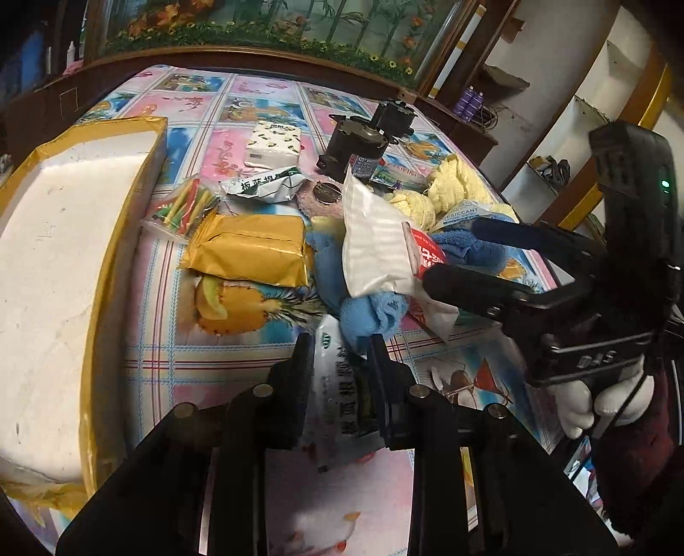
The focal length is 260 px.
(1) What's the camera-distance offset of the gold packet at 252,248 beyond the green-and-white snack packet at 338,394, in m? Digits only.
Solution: 0.02
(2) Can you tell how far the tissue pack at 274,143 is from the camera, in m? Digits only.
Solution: 0.22
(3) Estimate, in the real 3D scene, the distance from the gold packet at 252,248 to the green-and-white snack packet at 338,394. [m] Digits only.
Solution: 0.09
